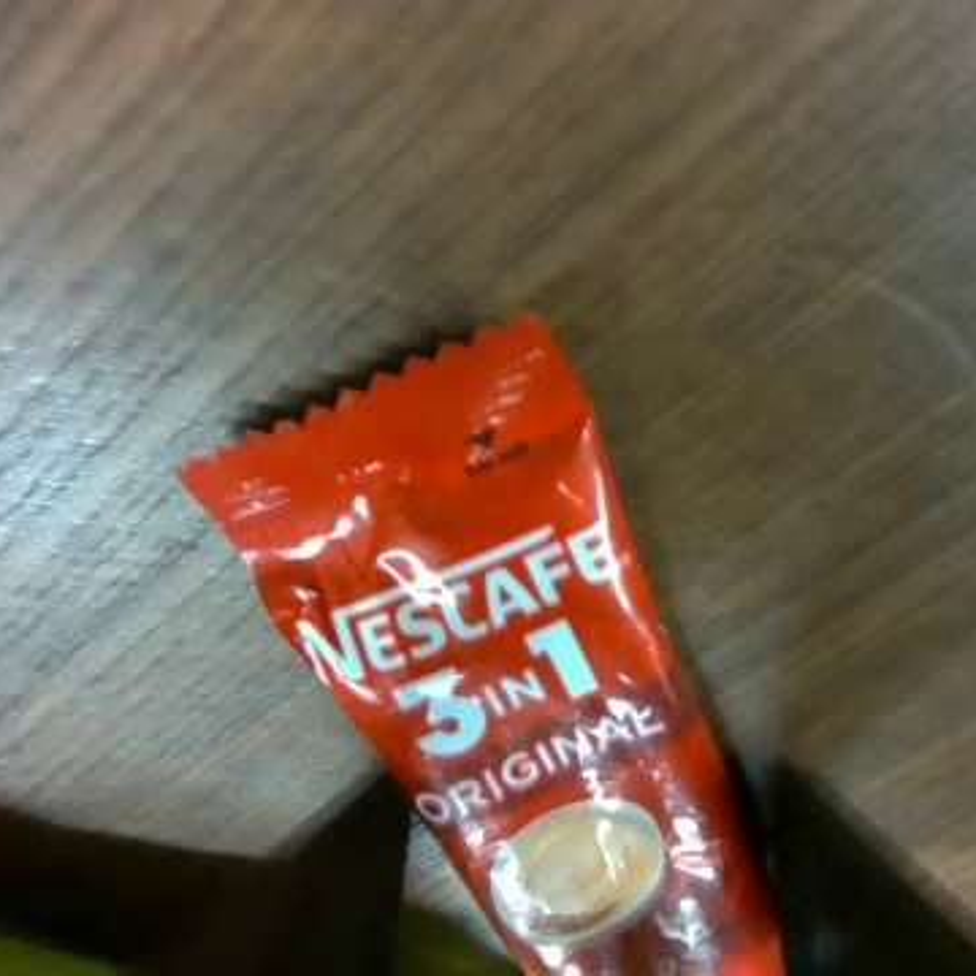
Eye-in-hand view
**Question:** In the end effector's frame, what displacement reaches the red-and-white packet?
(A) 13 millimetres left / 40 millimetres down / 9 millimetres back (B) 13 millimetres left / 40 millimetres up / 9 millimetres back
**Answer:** (B)

